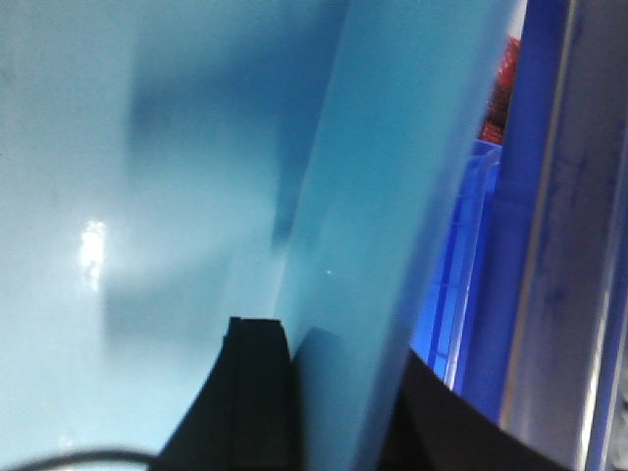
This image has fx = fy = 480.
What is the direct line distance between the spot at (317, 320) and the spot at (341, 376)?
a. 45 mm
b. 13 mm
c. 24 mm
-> c. 24 mm
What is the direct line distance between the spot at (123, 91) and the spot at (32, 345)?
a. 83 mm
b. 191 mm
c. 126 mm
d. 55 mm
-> a. 83 mm
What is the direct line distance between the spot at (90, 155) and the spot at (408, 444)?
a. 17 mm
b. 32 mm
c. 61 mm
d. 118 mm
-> d. 118 mm
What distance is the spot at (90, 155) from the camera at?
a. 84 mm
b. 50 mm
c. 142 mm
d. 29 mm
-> c. 142 mm
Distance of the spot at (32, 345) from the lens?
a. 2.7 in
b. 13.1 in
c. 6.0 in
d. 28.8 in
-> c. 6.0 in
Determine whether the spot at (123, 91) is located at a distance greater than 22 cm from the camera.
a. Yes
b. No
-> b. No
